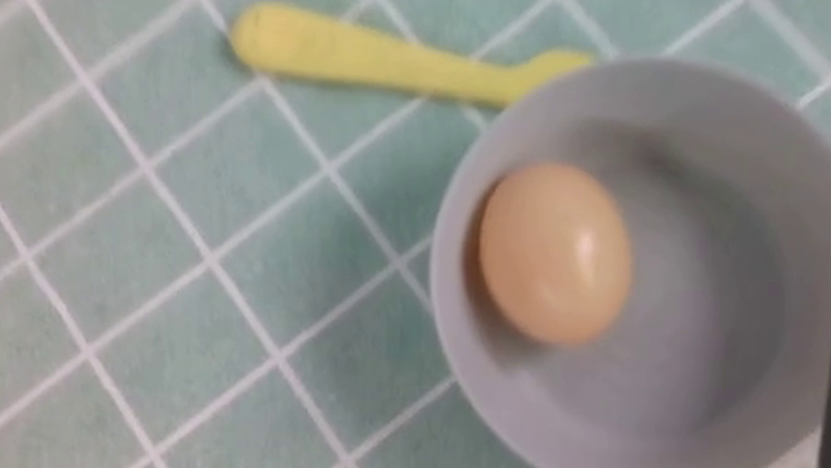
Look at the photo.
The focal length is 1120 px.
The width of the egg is 4.7 centimetres.
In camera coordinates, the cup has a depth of 34.8 centimetres.
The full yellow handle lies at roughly 39.6 centimetres from the camera.
